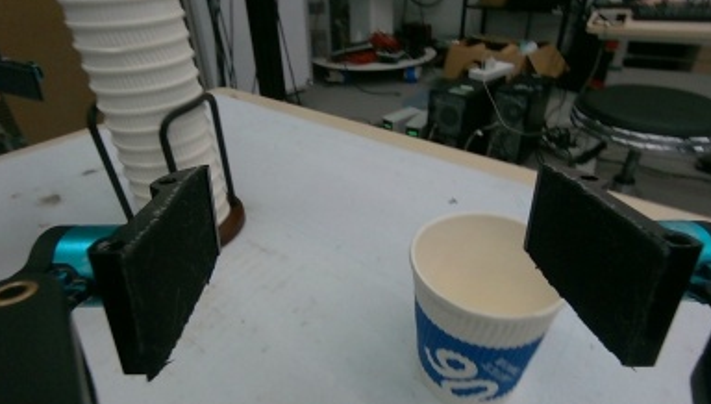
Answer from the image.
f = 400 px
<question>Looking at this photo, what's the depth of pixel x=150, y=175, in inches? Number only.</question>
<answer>12.3</answer>
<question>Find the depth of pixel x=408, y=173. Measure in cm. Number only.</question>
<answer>46.6</answer>
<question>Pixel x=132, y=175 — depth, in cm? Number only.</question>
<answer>31.7</answer>
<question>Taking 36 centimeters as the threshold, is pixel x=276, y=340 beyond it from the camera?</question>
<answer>No.</answer>
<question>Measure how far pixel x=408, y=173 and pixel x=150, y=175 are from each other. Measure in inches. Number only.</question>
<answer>10.6</answer>
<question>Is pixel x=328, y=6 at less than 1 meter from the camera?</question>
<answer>No.</answer>
